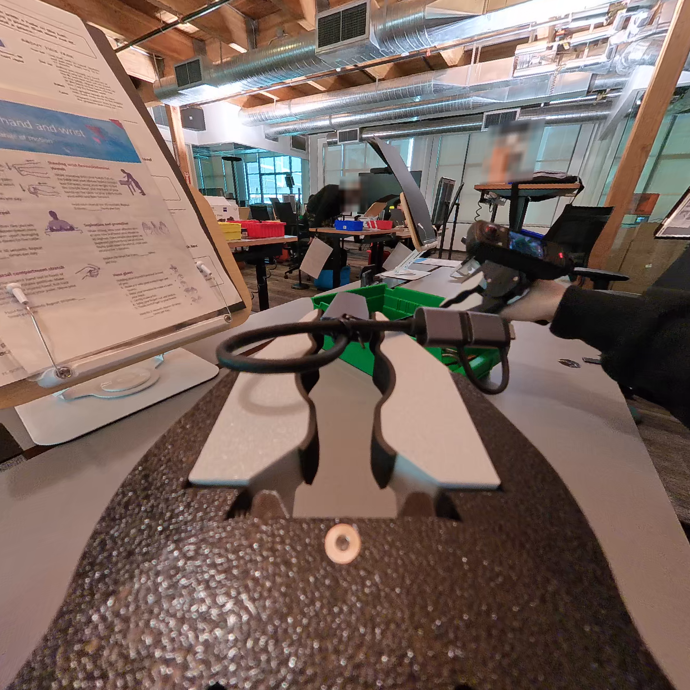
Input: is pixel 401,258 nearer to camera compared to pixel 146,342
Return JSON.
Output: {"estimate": false}
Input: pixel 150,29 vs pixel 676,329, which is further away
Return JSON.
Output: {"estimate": "pixel 150,29"}
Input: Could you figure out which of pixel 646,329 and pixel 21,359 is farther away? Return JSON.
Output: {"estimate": "pixel 646,329"}
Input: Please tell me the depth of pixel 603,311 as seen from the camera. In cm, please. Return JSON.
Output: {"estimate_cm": 34.0}
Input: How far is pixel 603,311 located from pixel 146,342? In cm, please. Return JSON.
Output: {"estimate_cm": 53.3}
